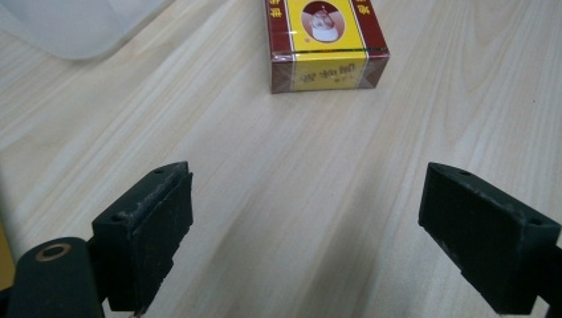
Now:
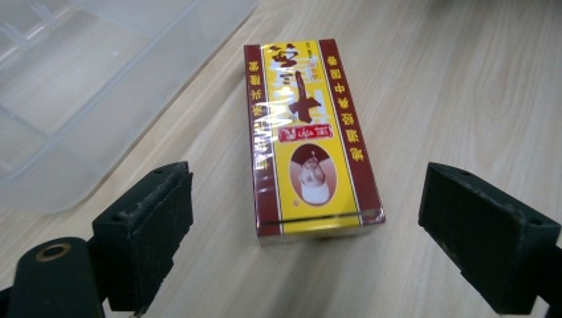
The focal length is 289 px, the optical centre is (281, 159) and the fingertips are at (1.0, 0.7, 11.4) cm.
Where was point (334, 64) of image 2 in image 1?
out of view
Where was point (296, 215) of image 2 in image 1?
[307, 48]
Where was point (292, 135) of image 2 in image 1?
out of view
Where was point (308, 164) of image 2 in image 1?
[319, 14]
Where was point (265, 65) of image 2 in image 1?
out of view
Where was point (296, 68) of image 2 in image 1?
out of view
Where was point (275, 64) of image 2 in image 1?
out of view
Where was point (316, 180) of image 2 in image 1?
[325, 25]
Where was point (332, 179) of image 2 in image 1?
[340, 25]
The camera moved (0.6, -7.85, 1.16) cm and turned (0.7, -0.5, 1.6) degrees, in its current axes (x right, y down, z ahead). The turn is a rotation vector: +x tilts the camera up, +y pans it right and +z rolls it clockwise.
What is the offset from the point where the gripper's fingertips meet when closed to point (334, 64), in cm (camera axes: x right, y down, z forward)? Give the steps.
In image 1: out of view, so can't triangulate
Depth by eye: about 17.3 cm
Right of the camera = (x - centre x) * depth / focal length = (334 - 281) * 17.3 / 289 = 3.2 cm
Down from the camera = (y - centre y) * depth / focal length = (64 - 159) * 17.3 / 289 = -5.7 cm
From the fingertips = (right, down, depth) - fingertips = (3.2, -5.7, 17.3) - (1.0, 0.7, 11.4) = (2.2, -6.4, 5.9) cm
Would closing now pinch that exact spot? no
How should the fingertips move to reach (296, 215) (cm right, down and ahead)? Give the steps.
In image 1: (307, 48)
Lens distortion: small
Corrected for the turn = (307, 48) rotated by (-0.7, 0.5, -1.6) degrees = (306, 51)
Shift in y = 51 - 215 = -164 px
Pixels from centre = 51 - 159 = -108 px
Depth = (focal length * move down - pixels from centre * move ahead) / shift = (289 * (-7.85) - (-108) * 1.16) / (-164) = (-2268.65 - (-125.28)) / (-164) = -2143.37 / (-164) = 13.1 cm
Right of the camera = (x - centre x) * depth / focal length = (296 - 281) * 13.1 / 289 = 0.7 cm
Down from the camera = (y - centre y) * depth / focal length = (215 - 159) * 13.1 / 289 = 2.5 cm
From the fingertips = (right, down, depth) - fingertips = (0.7, 2.5, 13.1) - (1.0, 0.7, 11.4) = (-0.3, 1.8, 1.7) cm
Would closing now pinch that exact spot? no
